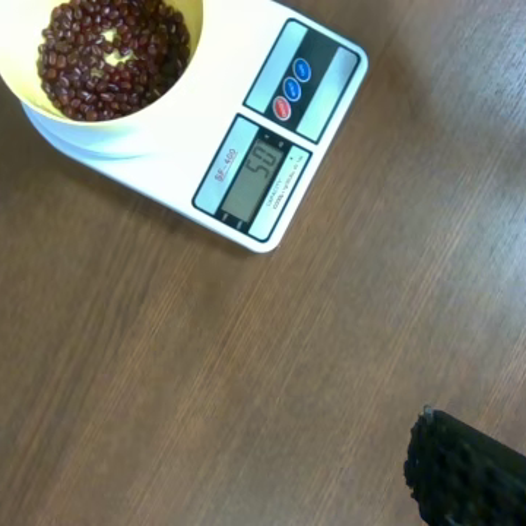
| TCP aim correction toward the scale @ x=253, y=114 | right by 3.6 centimetres; up by 2.4 centimetres |
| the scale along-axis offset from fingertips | 24.8 centimetres |
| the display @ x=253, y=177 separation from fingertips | 23.2 centimetres |
